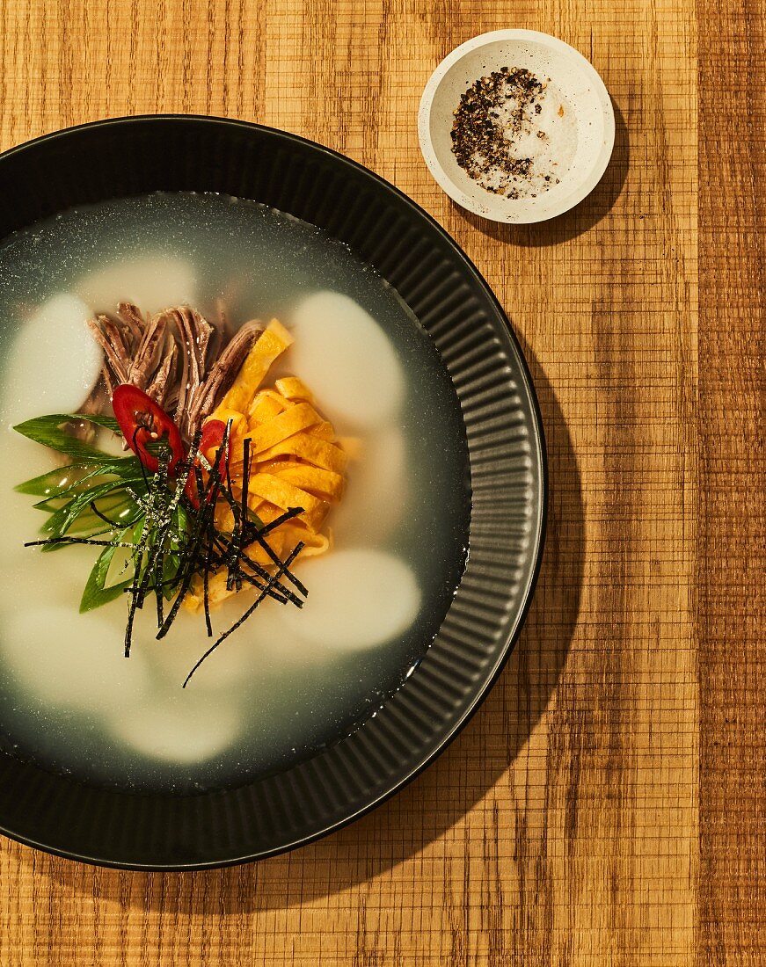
Question: Give me the direct distance from the ground black pepper at [497, 129] to the red chili pepper slice at [205, 450]. In cm, please.
Answer: It comes to 12.5 centimeters.

Question: Estimate the camera's range to the ground black pepper at [497, 129]. In cm, please.
Answer: The depth is 37.3 centimeters.

Question: what is distance of the red chili pepper slice at [205, 450] to the camera
In cm, please.
Answer: 35.8 centimeters.

